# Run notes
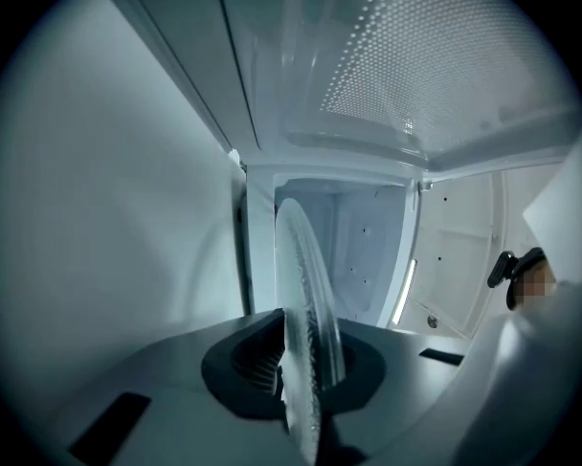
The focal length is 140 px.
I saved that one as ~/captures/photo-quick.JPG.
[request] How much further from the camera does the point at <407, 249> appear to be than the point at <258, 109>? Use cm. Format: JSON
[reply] {"result_cm": 11.7}
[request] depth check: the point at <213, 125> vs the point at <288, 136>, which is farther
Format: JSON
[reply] {"result": "point at <288, 136>"}
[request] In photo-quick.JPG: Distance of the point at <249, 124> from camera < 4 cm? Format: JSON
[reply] {"result": false}
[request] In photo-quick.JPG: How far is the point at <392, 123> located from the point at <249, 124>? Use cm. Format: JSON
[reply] {"result_cm": 9.3}
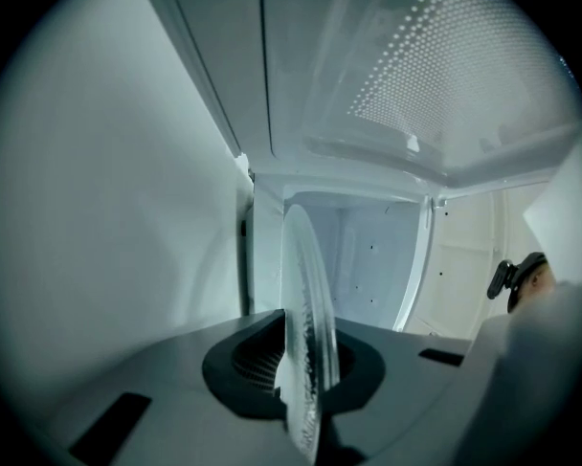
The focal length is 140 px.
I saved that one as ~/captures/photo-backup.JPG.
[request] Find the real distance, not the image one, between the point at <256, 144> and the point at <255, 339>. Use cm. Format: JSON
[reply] {"result_cm": 11.4}
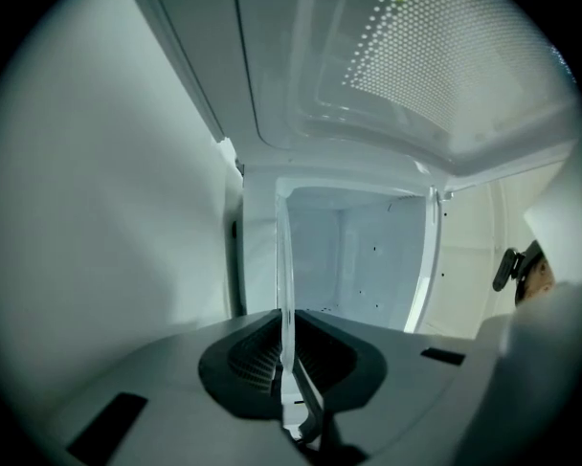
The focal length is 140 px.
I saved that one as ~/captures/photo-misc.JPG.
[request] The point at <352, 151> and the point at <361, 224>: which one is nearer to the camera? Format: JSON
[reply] {"result": "point at <352, 151>"}
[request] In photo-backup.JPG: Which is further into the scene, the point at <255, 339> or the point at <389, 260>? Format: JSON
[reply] {"result": "point at <389, 260>"}
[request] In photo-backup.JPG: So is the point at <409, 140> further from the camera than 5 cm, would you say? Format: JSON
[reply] {"result": true}
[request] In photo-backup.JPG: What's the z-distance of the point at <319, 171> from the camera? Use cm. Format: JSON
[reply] {"result_cm": 11.5}
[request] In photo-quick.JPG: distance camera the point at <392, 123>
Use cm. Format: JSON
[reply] {"result_cm": 7.2}
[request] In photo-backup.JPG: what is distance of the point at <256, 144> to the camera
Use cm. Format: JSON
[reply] {"result_cm": 7.9}
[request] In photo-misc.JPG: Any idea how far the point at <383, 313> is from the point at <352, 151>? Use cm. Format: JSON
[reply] {"result_cm": 26.0}
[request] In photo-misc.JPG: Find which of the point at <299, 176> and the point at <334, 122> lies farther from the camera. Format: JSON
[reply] {"result": "point at <299, 176>"}
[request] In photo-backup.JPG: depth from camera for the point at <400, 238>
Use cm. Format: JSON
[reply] {"result_cm": 18.7}
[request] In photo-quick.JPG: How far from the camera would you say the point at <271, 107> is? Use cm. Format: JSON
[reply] {"result_cm": 6.4}
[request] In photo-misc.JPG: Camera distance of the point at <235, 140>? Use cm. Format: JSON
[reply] {"result_cm": 7.5}
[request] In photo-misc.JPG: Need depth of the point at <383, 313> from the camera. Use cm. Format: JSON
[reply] {"result_cm": 20.9}
